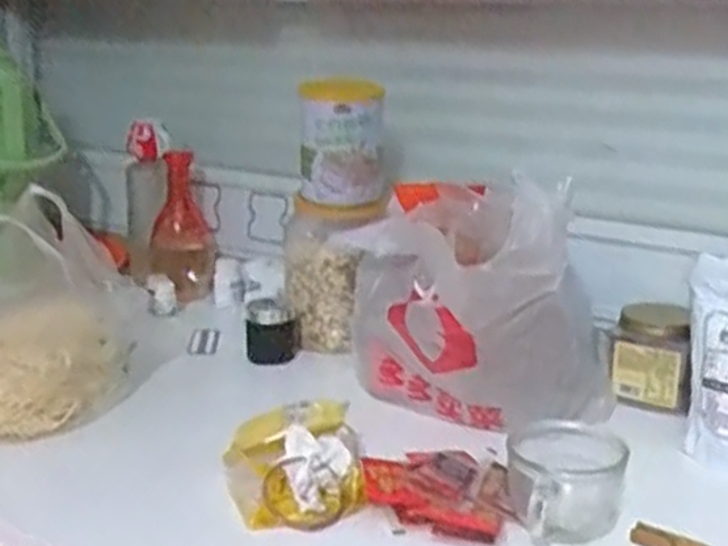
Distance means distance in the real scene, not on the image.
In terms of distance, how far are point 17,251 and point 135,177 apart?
491 millimetres

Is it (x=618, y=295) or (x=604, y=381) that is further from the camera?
(x=618, y=295)

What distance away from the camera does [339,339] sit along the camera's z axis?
1.113 meters

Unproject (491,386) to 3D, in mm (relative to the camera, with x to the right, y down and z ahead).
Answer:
(119, 106, 843)

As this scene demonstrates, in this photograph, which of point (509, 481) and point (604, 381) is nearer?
point (509, 481)

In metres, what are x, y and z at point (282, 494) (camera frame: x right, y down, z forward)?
(-0.065, 0.177, 0.733)

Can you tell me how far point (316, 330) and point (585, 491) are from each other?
47.2 centimetres

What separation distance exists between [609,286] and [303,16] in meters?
0.564

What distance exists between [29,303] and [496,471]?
0.465 m

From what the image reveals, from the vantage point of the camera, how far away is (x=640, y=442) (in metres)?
0.864

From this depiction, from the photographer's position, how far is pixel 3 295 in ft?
2.840

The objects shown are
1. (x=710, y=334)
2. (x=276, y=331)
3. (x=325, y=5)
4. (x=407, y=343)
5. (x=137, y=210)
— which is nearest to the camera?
(x=710, y=334)

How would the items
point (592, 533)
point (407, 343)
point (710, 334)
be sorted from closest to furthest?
point (592, 533)
point (710, 334)
point (407, 343)

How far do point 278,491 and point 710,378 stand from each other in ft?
1.320

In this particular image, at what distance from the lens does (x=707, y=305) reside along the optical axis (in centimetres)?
82.2

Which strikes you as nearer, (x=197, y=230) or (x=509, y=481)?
(x=509, y=481)

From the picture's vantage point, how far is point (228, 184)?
4.344ft

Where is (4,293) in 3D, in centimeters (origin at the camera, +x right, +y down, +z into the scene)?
(-33.5, 1.9, 86.6)

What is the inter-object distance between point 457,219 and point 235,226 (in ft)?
1.791

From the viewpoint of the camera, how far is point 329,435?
79.5 centimetres

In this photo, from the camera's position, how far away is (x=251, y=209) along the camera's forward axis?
4.307 ft

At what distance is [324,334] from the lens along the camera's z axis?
110.5cm

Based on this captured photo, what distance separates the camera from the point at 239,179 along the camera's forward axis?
4.339 feet
